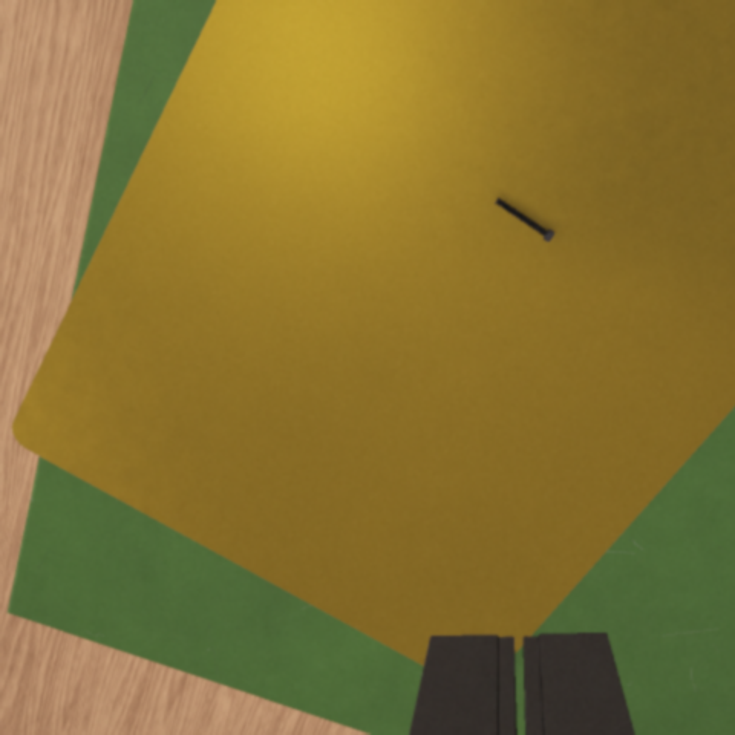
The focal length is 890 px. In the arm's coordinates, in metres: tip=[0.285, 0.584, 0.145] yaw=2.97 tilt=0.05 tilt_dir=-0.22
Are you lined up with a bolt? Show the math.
Bolt: at (525, 219)
Spot straight below the gripper: (536, 215)
Gap right in the picture ≈ -0.004 m
Gap up in the picture ≈ -0.001 m
Picture right, in the arm's axes = (cos(yaw), sin(yaw)) = (cos(2.97), sin(2.97)) = (-0.985, 0.171)
Picture up, in the arm's axes = (-sin(yaw), cos(yaw)) = (-0.171, -0.985)
Move = gap right × picture right + gap up × picture up = -0.004 × (-0.985, 0.171) + (-0.001) × (-0.171, -0.985) = (0.004, 0.000) m
New position = tip + move = (0.285, 0.584) + (0.004, 0.000) = (0.289, 0.584) m
Distance to move = √(0.004² + 0.000²) = 0.004 m
Lined up (within 0.02 m)? 0.004 < 0.02, so yes
